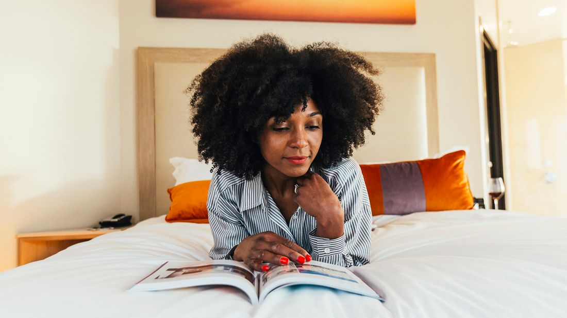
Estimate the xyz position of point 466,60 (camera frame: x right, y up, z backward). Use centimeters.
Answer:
(142, 76, -324)

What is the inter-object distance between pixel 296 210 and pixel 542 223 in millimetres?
1080

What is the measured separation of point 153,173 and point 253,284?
90.4 inches

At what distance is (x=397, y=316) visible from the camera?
0.71 m

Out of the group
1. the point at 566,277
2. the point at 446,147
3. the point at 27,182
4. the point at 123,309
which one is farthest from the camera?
the point at 446,147

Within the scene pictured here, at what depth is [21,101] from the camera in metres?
2.20

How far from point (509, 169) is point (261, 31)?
269 cm

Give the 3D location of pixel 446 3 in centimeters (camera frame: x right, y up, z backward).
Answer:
(127, 122, -327)

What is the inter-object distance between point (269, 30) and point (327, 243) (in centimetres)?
231

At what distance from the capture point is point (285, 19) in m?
3.14

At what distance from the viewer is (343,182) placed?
4.34 feet

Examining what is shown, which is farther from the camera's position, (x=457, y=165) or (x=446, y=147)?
(x=446, y=147)

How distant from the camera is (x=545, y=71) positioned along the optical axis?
3.84 metres

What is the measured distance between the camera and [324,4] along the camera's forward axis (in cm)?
315

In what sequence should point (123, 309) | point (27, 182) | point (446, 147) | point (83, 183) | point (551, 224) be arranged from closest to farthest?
point (123, 309) < point (551, 224) < point (27, 182) < point (83, 183) < point (446, 147)

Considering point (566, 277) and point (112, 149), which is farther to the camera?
point (112, 149)

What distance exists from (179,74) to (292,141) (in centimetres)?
207

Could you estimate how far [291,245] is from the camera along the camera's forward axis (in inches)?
42.2

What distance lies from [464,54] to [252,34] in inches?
64.7

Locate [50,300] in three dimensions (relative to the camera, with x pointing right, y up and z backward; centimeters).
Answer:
(-43, -26, -77)

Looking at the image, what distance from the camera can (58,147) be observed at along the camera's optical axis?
2.50 metres

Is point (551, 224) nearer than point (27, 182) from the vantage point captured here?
Yes

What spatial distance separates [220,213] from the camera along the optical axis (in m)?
1.33
